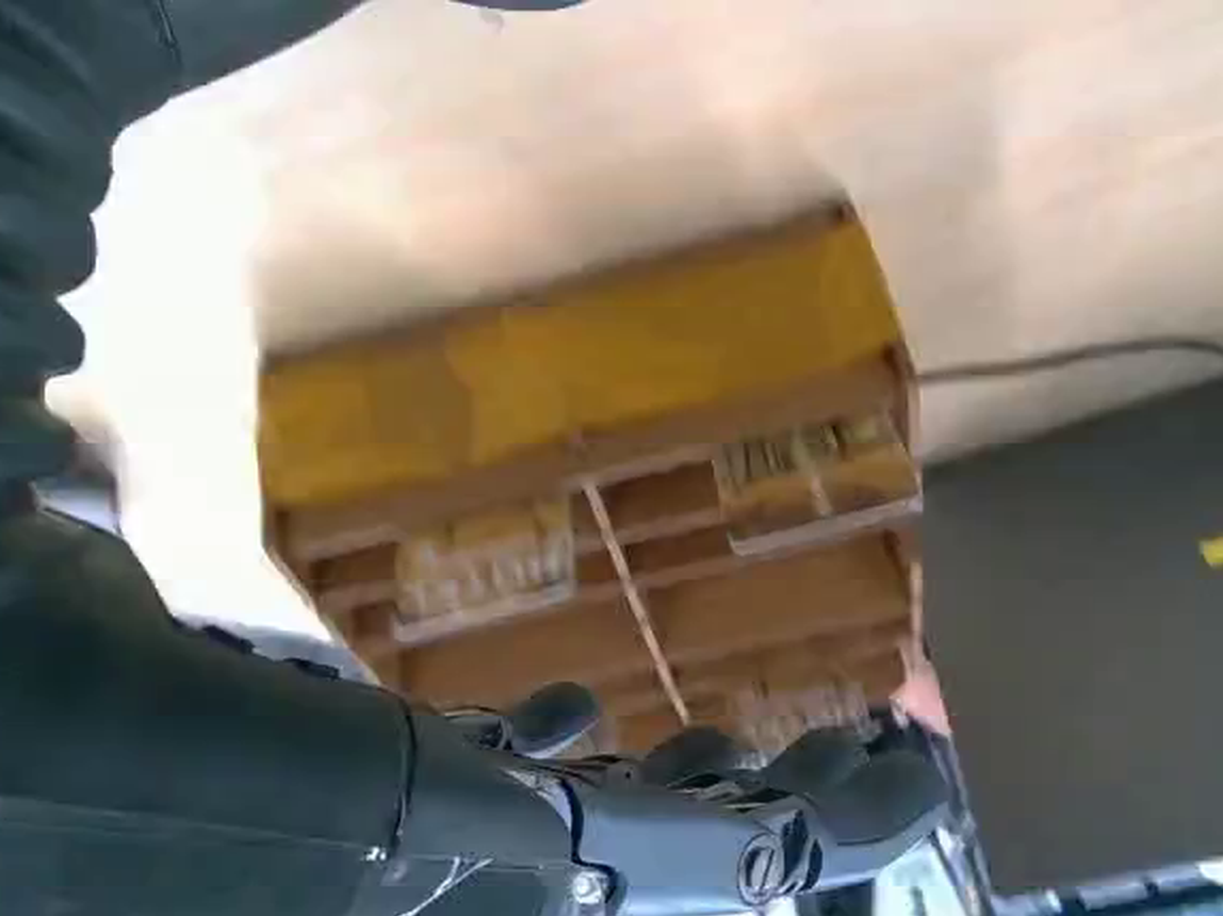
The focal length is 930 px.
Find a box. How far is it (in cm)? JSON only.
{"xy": [589, 405], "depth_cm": 29.0}
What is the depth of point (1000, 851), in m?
0.428
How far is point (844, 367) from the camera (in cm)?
28.1
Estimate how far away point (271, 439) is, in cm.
30.4
